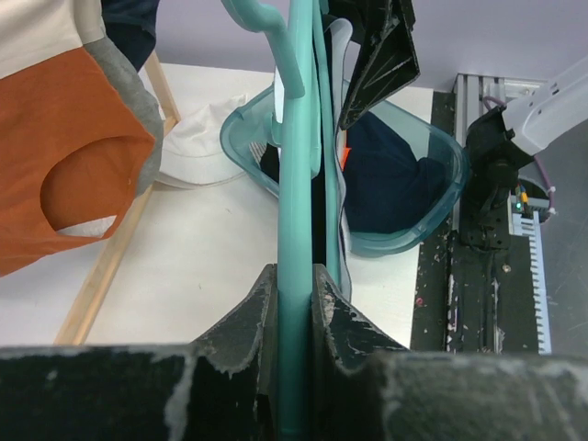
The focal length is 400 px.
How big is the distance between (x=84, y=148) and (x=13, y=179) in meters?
0.07

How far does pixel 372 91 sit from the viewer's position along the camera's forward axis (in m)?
0.34

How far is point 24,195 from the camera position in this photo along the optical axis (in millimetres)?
386

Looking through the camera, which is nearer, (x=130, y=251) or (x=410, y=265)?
(x=410, y=265)

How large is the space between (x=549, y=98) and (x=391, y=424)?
0.55 m

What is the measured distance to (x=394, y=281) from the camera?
0.57 meters

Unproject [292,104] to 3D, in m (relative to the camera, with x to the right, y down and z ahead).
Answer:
(0.000, -0.041, 0.139)

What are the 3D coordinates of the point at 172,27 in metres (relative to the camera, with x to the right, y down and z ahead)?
(-0.269, -0.428, 0.881)

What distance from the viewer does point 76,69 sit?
330mm

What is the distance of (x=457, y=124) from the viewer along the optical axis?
0.73m

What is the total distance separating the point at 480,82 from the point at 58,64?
747mm

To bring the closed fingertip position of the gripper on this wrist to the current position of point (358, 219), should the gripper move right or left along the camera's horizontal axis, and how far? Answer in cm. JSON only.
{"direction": "right", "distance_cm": 9.5}

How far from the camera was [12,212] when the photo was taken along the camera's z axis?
38.6 centimetres

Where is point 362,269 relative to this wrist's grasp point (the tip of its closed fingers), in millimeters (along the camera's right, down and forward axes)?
(100, 53, 435)

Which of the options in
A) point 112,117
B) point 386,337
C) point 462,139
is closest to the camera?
point 386,337

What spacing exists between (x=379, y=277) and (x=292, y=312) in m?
0.50

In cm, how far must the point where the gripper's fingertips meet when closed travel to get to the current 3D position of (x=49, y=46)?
29.1

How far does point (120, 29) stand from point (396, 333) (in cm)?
47.3

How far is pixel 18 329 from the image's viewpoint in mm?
570

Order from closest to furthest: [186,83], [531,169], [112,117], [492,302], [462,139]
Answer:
[112,117] < [492,302] < [531,169] < [462,139] < [186,83]

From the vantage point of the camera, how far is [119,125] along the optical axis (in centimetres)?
38.3

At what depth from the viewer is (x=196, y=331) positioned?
0.55 meters

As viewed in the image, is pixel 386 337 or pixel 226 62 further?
pixel 226 62

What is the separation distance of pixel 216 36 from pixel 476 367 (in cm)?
95.7

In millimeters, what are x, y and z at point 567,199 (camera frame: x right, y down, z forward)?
(434, -33, 618)

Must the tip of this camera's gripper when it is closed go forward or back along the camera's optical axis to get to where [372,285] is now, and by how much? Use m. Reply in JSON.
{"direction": "forward", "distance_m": 0.420}

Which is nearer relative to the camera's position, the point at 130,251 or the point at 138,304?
the point at 138,304
